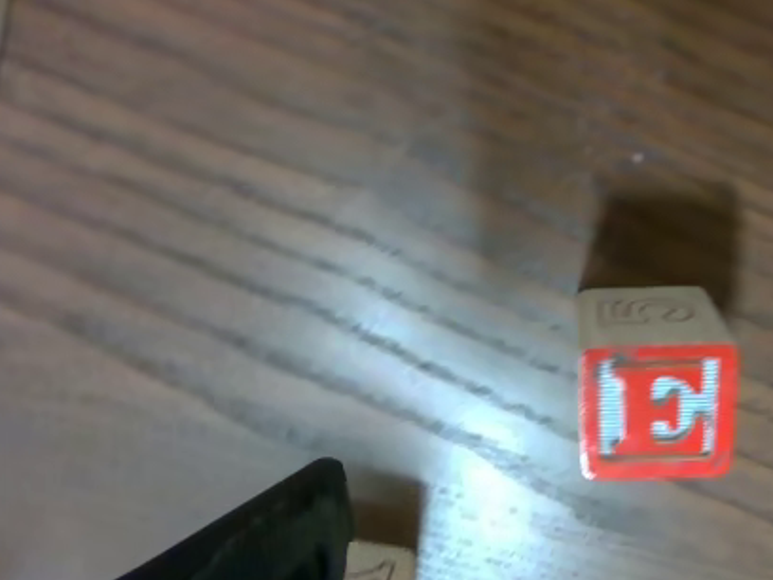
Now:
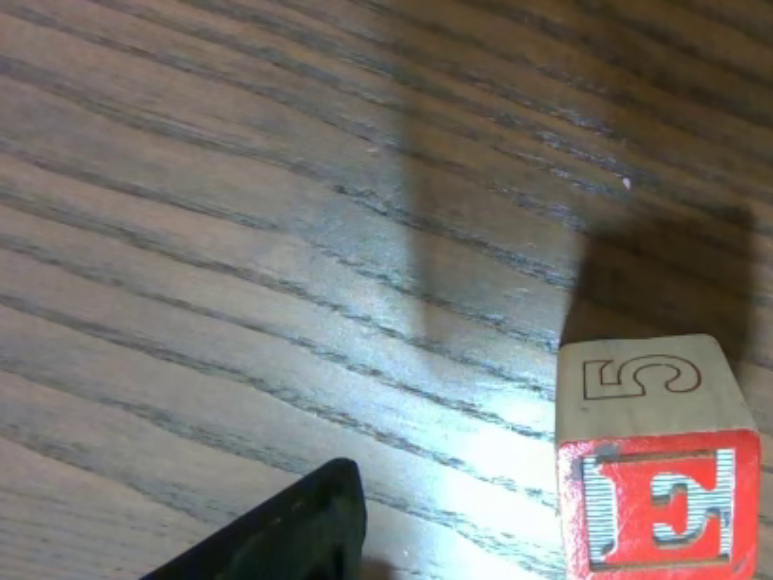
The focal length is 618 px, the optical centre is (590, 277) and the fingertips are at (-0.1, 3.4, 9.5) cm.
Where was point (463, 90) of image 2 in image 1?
[515, 79]
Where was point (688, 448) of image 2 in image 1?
[683, 357]
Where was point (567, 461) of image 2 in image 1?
[586, 367]
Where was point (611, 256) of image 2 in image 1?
[623, 220]
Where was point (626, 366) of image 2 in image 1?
[633, 304]
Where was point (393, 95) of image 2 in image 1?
[459, 81]
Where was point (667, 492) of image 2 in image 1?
[664, 396]
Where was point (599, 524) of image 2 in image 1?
[609, 421]
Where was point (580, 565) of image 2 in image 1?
[592, 456]
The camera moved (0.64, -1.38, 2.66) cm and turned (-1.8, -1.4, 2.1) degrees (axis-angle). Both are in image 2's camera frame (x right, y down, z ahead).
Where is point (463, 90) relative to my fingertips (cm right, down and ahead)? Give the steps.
Match in image 1: (515, 79)
Lens distortion: small
Corrected for the turn = (515, 79) rotated by (1.8, 1.4, -2.1) degrees = (522, 61)
Disparity in x = 522 - 463 = 59 px
Pixels from centre = 522 - 590 = -68 px
Depth = (focal length * move right - pixels from centre * move ahead) / disparity = (618 * 0.64 - (-68) * 2.66) / 59 = (395.52 - (-180.88)) / 59 = 576.4 / 59 = 9.8 cm
Right of the camera = (x - centre x) * depth / focal length = (463 - 590) * 9.8 / 618 = -2.0 cm
Down from the camera = (y - centre y) * depth / focal length = (90 - 277) * 9.8 / 618 = -3.0 cm
Offset = (right, down, depth) - fingertips = (-2.0, -3.0, 9.8) - (-0.1, 3.4, 9.5) = (-1.9, -6.4, 0.3) cm
If I closed now, would that point be between the fingertips? no
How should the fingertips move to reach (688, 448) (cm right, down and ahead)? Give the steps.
Match in image 1: (683, 357)
Lens distortion: small
Corrected for the turn = (683, 357) rotated by (1.8, 1.4, -2.1) degrees = (701, 334)
Disparity in y = 334 - 448 = -114 px
Pixels from centre = 334 - 277 = 57 px
Depth = (focal length * move down - pixels from centre * move ahead) / disparity = (618 * (-1.38) - 57 * 2.66) / (-114) = (-852.84 - 151.62) / (-114) = -1004.46 / (-114) = 8.8 cm
Right of the camera = (x - centre x) * depth / focal length = (688 - 590) * 8.8 / 618 = 1.4 cm
Down from the camera = (y - centre y) * depth / focal length = (448 - 277) * 8.8 / 618 = 2.4 cm
Offset = (right, down, depth) - fingertips = (1.4, 2.4, 8.8) - (-0.1, 3.4, 9.5) = (1.5, -1.0, -0.7) cm
If I closed now, would that point be between the fingertips? maybe
